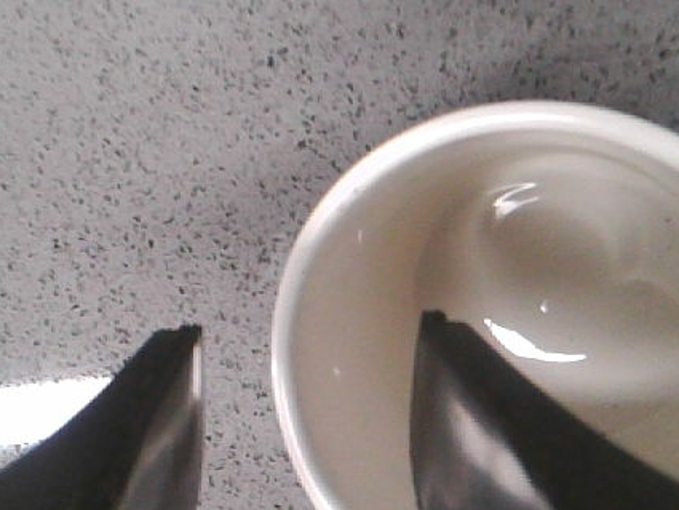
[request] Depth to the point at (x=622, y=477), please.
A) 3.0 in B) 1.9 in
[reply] A)
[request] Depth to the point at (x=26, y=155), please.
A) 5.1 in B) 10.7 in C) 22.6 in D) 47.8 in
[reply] B)
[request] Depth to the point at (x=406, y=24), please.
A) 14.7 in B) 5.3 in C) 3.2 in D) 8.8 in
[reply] D)
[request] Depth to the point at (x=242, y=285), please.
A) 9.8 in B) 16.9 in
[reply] A)
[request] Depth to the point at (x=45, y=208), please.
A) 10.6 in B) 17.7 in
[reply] A)
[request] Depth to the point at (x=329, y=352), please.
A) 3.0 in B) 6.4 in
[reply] B)
